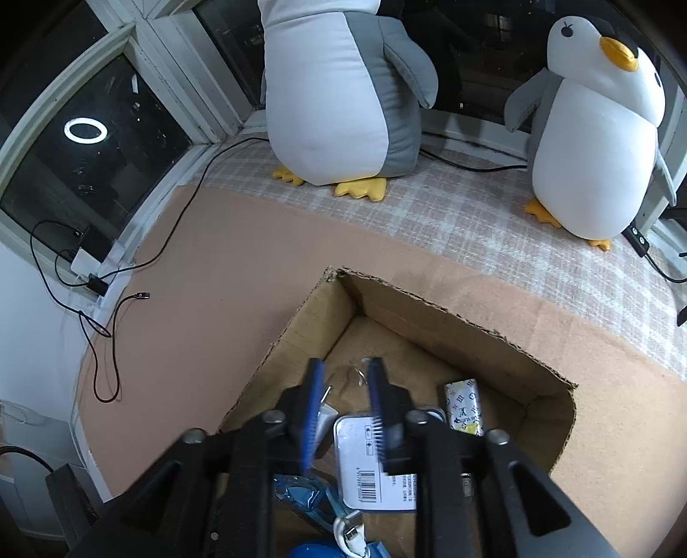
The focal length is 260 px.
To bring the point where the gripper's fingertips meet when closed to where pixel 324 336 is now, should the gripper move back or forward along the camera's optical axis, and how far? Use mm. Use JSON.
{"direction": "forward", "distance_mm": 58}

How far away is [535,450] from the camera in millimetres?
102

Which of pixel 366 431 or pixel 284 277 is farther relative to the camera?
pixel 284 277

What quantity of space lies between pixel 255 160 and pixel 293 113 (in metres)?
0.191

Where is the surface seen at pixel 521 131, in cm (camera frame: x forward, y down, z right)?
(21.4, -19.7, 20.8)

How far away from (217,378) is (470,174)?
0.336m

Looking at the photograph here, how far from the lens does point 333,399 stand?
0.186 meters

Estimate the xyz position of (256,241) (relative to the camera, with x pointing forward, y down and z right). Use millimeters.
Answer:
(281, -63, -99)

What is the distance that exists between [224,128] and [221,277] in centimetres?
37.7

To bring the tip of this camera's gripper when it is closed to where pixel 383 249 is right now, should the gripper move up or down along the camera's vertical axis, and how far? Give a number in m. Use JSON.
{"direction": "up", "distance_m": 0.080}

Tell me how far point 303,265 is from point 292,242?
0.111 ft

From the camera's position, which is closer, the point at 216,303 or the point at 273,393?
the point at 273,393

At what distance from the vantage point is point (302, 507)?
14.7 centimetres

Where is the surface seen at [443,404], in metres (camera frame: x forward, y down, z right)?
(0.163, 0.073, 0.068)

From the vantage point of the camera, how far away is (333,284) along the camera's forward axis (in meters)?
0.166

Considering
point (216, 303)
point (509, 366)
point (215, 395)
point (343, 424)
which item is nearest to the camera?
point (509, 366)

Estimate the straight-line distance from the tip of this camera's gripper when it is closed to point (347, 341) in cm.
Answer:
7.2

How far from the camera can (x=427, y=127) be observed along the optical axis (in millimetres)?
272

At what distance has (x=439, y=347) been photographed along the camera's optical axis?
16.7 centimetres

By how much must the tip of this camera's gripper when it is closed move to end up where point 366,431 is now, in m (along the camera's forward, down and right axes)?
(0.016, 0.044, 0.012)

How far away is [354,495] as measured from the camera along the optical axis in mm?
132

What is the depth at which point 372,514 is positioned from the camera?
5.63 inches

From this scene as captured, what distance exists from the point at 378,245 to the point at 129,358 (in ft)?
1.205

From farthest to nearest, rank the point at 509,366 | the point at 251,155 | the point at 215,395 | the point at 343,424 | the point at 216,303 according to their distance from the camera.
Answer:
the point at 251,155
the point at 216,303
the point at 215,395
the point at 343,424
the point at 509,366

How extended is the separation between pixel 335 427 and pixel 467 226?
0.662ft

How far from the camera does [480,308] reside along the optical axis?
0.187m

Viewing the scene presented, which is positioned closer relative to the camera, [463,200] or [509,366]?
[509,366]
